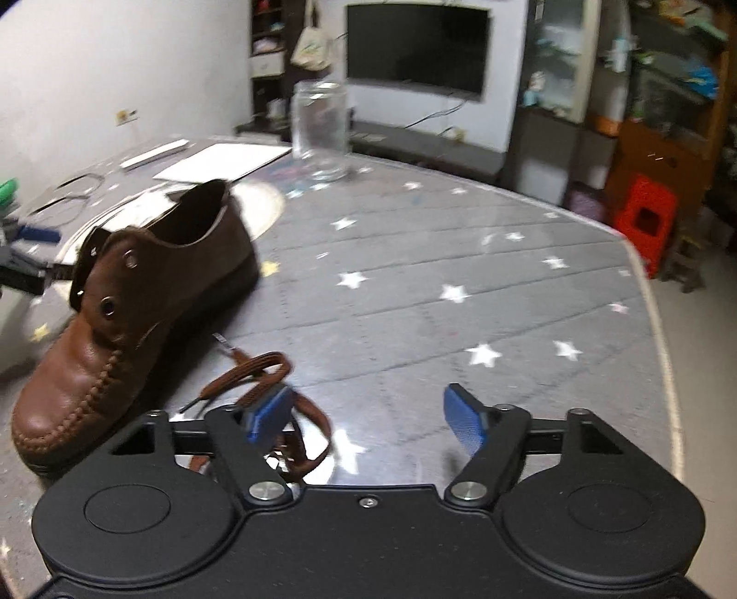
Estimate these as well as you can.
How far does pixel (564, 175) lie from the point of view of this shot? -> approximately 5.7 feet
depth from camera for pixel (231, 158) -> approximately 1.6 feet
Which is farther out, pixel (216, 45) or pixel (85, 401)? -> pixel (216, 45)
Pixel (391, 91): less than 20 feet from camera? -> yes
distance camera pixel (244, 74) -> approximately 7.0 feet
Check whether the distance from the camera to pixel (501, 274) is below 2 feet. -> yes
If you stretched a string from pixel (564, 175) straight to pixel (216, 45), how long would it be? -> approximately 8.9 feet
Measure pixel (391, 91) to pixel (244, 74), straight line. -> approximately 3.9 feet
